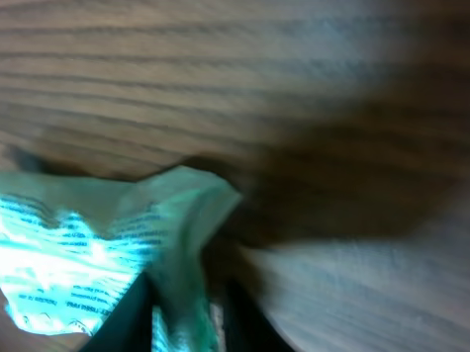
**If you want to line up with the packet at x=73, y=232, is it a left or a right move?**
left

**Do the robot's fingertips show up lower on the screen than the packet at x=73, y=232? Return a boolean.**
true

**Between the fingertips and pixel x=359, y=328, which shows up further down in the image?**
pixel x=359, y=328

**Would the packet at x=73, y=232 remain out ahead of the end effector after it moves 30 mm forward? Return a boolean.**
false

